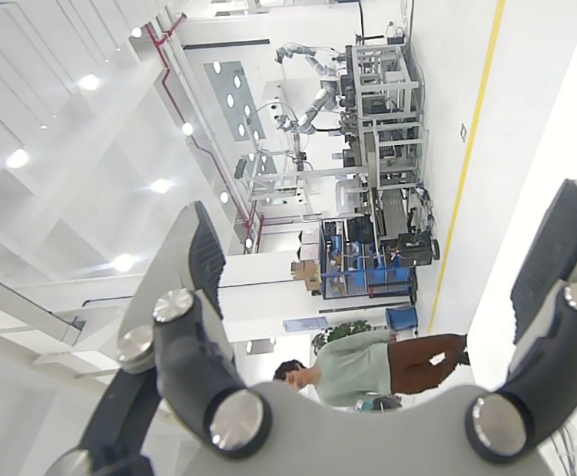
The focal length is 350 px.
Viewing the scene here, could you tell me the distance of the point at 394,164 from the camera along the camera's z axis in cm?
448.4

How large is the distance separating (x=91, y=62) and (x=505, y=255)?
4947 mm

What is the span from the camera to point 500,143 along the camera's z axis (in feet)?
6.103

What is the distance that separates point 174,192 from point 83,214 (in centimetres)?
145.4

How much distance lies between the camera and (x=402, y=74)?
149.33 inches

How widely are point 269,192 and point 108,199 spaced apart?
216.3cm

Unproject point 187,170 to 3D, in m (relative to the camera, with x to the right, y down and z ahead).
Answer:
(-1.682, -1.262, 6.512)

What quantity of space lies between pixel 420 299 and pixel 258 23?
5.255 meters

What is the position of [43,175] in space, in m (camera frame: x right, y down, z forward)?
(-2.614, -0.774, 4.525)

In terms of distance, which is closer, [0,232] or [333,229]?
[0,232]

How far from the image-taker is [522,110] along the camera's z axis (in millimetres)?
1525

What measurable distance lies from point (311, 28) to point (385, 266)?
4089mm

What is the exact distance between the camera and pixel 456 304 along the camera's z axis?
11.043 feet

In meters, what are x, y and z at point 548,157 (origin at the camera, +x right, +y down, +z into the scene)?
(0.298, -0.090, 0.325)

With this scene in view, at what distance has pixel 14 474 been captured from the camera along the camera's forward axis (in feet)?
16.792

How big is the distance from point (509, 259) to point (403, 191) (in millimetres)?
4384

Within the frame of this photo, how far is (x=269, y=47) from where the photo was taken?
5.645m

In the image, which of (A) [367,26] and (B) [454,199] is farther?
(A) [367,26]

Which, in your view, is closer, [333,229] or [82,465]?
[82,465]

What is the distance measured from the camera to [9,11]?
3.740m

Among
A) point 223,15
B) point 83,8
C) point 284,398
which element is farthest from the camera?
point 223,15

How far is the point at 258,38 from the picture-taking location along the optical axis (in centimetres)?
555.4

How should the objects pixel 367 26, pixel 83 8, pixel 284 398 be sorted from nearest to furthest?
pixel 284 398 → pixel 83 8 → pixel 367 26
